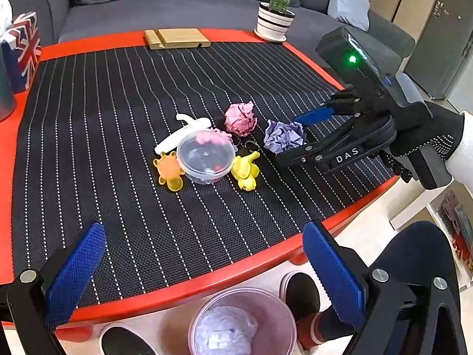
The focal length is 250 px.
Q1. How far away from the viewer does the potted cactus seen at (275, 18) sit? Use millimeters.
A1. approximately 515 mm

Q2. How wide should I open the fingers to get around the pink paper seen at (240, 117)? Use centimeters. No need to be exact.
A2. approximately 4 cm

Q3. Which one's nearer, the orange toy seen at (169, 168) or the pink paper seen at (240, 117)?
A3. the orange toy

